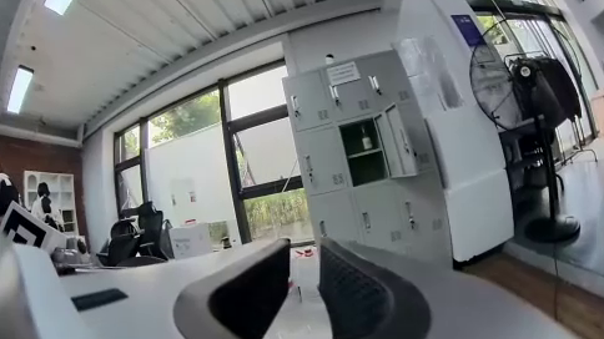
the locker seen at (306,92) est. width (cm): 29.7
